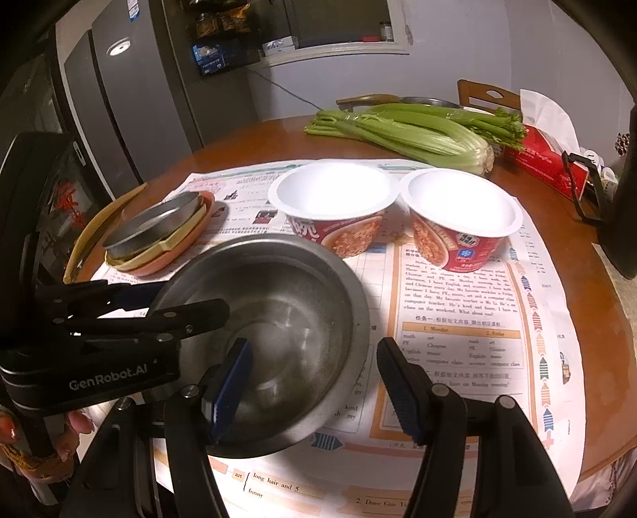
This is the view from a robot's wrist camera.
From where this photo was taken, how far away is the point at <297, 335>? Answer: Roughly 15.3 cm from the viewpoint.
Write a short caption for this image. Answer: A robot gripper works over a cluttered kitchen table.
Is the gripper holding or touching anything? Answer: The gripper's jaws are open with nothing between them, though one jaw overlaps the metal bowl in view and may be touching it.
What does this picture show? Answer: A black robotic gripper reaches over a wooden table with a metal bowl, two white-and-red tubs, a bunch of celery and a red tissue box, with printed paper spread underneath.
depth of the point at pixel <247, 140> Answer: Depth: 54.8 cm.
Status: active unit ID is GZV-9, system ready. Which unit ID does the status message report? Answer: The reported unit ID is GZV-9.
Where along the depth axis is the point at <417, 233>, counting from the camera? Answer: I'd say 18.1 cm.
